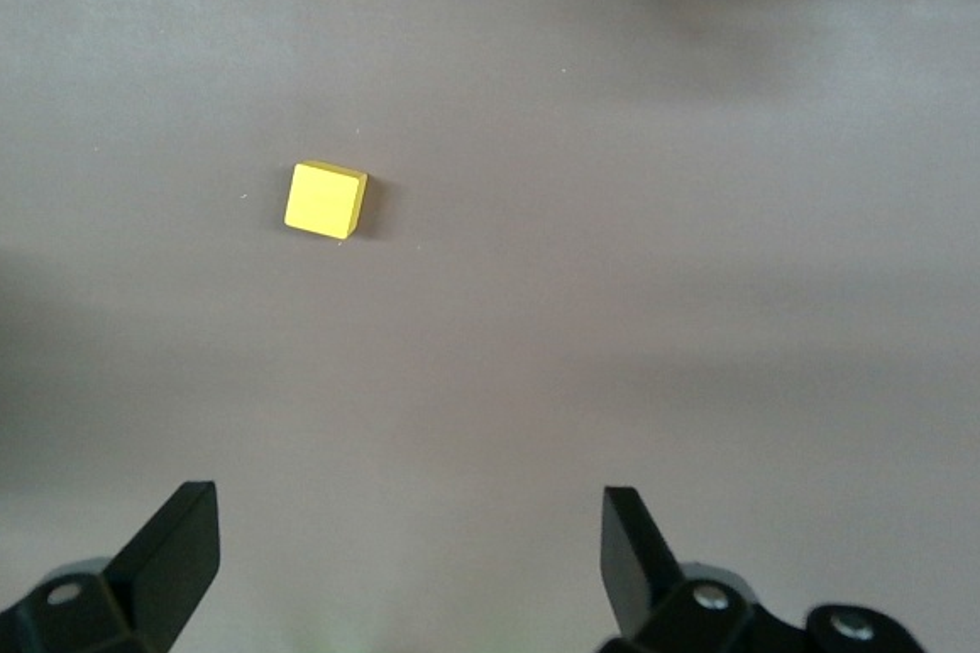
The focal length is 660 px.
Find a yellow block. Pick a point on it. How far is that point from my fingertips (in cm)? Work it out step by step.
Where the fingertips would meet: at (416, 503), depth ≈ 16.4 cm
Yellow block: at (325, 190), depth ≈ 50.1 cm
Forward = object depth - fingertip depth = 50.1 - 16.4 = 33.7 cm
Right of the fingertips ≈ -9.1 cm
Down from the fingertips ≈ -11.7 cm
Distance = sqrt(forward^2 + right^2 + down^2) = sqrt(33.7^2 + (-9.1)^2 + (-11.7)^2) = 36.8 cm
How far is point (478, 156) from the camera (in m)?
0.541
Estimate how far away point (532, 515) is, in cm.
61.1
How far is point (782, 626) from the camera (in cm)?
10.5
